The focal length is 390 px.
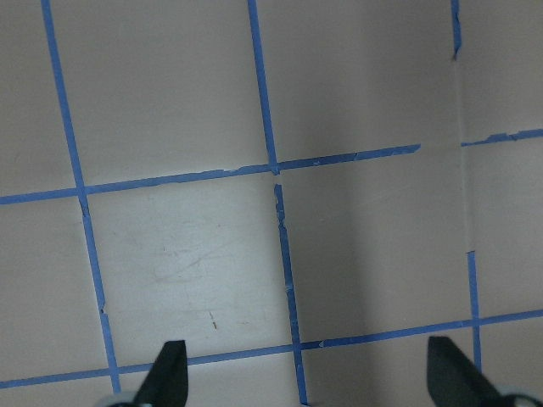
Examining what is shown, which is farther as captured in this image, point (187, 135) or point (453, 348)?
point (187, 135)

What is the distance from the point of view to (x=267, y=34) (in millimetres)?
469

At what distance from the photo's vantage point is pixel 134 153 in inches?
18.91

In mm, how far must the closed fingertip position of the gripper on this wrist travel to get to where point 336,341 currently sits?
389

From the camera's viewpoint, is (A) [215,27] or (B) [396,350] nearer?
(A) [215,27]

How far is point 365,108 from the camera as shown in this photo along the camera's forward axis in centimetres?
48.5

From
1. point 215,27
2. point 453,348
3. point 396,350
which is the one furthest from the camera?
point 396,350

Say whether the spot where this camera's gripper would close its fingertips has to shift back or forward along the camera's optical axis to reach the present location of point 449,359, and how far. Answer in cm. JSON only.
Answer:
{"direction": "back", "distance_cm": 3.3}

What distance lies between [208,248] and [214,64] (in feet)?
0.739

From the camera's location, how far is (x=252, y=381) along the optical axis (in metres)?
0.524

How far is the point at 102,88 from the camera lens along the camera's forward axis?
1.539ft

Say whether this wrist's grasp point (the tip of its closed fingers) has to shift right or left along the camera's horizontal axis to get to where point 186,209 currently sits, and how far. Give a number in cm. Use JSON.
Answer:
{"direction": "left", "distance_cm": 12.3}

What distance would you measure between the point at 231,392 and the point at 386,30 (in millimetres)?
504

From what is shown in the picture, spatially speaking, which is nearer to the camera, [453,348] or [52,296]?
[453,348]

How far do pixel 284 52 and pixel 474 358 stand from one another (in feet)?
1.562

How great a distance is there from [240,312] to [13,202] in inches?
12.36

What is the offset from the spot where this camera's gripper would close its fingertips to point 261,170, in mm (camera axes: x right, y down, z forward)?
(-29, -98, 329)

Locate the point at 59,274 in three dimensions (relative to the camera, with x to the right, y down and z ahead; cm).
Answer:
(-27.2, 9.0, 49.5)

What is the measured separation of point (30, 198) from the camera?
482mm

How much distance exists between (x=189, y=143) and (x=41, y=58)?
0.199 metres

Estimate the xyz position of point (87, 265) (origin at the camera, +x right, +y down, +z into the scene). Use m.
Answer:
(-0.237, 0.080, 0.495)

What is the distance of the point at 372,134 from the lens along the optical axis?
0.490 m

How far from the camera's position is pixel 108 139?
47.7 centimetres

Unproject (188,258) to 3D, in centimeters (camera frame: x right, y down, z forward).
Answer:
(-11.0, 7.1, 50.0)

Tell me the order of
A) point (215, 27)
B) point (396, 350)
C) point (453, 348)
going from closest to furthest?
point (453, 348) < point (215, 27) < point (396, 350)

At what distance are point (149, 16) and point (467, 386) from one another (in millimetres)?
486

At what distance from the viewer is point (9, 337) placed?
1.648 ft
